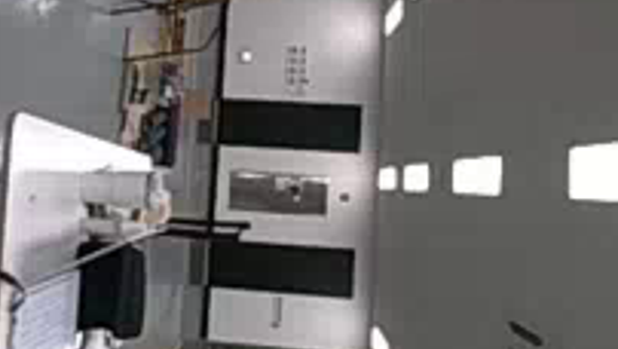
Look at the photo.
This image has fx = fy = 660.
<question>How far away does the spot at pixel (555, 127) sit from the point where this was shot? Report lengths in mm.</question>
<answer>4052mm.</answer>
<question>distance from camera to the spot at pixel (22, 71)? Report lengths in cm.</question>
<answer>277cm.</answer>
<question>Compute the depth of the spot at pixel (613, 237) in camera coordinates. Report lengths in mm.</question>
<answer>3331mm.</answer>
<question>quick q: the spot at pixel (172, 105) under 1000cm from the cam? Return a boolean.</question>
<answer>True</answer>
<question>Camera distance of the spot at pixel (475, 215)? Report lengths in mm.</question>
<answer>5486mm.</answer>
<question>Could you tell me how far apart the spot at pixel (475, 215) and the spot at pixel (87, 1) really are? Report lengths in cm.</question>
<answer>342cm.</answer>
